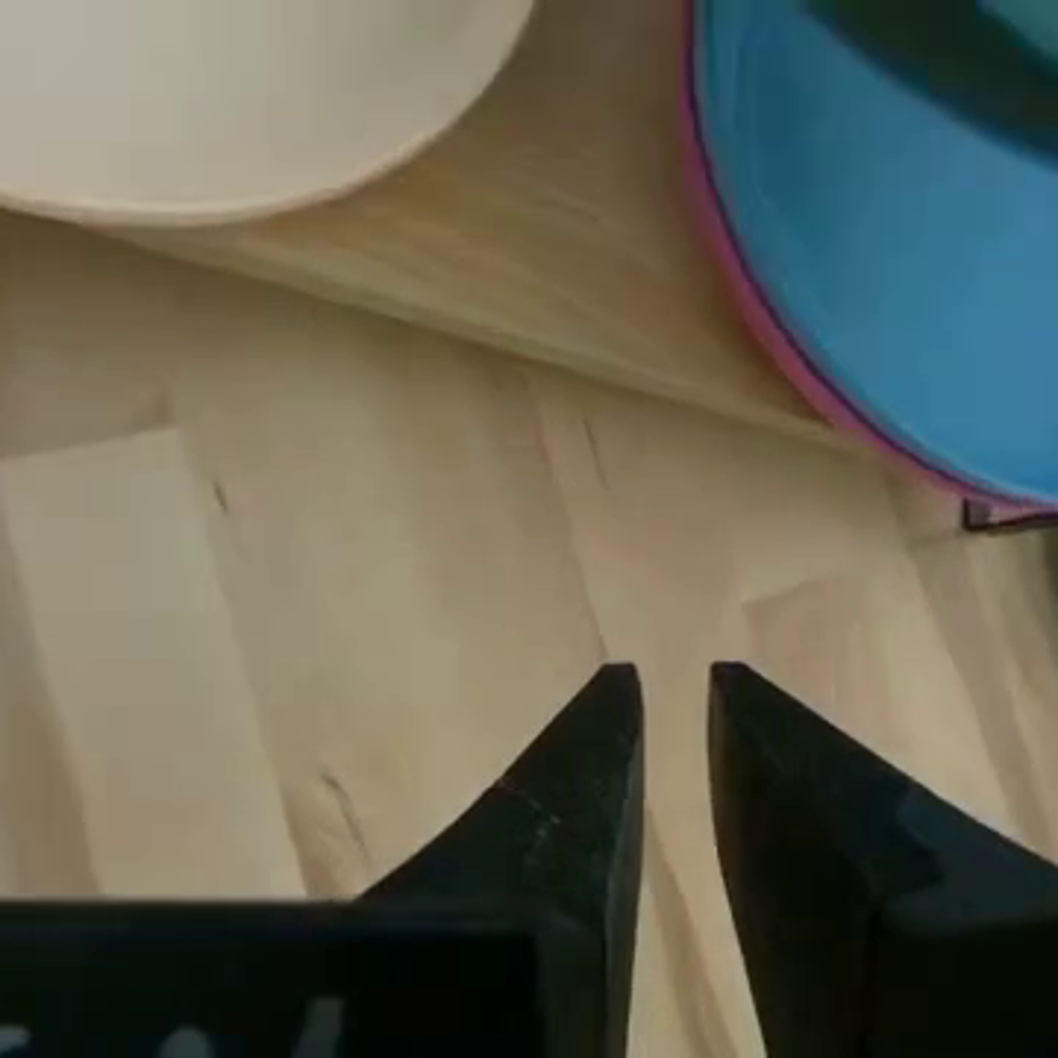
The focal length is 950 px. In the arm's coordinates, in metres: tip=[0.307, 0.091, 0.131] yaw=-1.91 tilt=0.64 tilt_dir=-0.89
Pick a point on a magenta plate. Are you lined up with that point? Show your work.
Magenta plate: at (839, 412)
Spot straight below the gripper: (429, 697)
Error right in the picture: about 0.080 m
Error up in the picture: about 0.065 m
Picture right, in the arm's axes = (cos(yaw), sin(yaw)) = (cos(-1.91), sin(-1.91)) = (-0.333, -0.943)
Picture up, in the arm's axes = (-sin(yaw), cos(yaw)) = (0.943, -0.333)
Move = error right * picture right + error up * picture up = 0.080 * (-0.333, -0.943) + 0.065 * (0.943, -0.333) = (0.035, -0.097) m
Goal = tip + move = (0.307, 0.091) + (0.035, -0.097) = (0.342, -0.006) m
Distance to move = sqrt(0.035^2 + (-0.097)^2) = 0.103 m
Lined up (within 0.02 m)? 0.103 >= 0.02, so no
